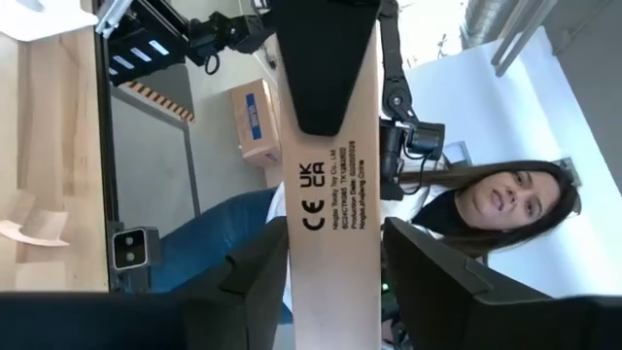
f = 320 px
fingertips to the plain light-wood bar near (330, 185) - 0.022 meters
